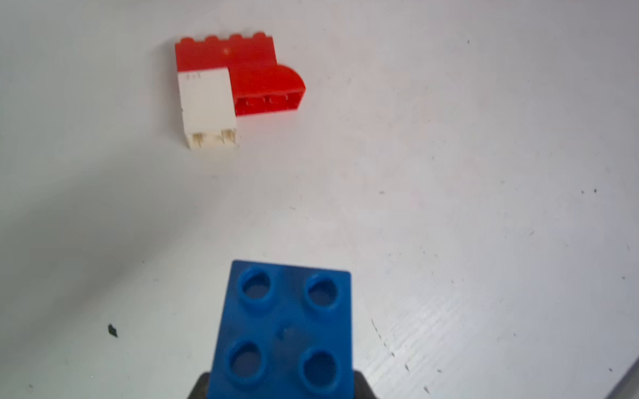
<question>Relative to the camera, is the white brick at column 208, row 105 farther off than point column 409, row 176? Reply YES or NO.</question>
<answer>NO</answer>
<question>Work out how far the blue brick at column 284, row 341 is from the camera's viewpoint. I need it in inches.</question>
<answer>3 in</answer>
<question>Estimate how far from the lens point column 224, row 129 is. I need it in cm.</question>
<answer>22 cm</answer>
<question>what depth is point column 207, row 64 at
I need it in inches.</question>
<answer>9 in</answer>
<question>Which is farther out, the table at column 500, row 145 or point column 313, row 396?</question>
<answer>the table at column 500, row 145</answer>
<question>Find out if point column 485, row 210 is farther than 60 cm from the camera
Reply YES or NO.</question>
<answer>NO</answer>
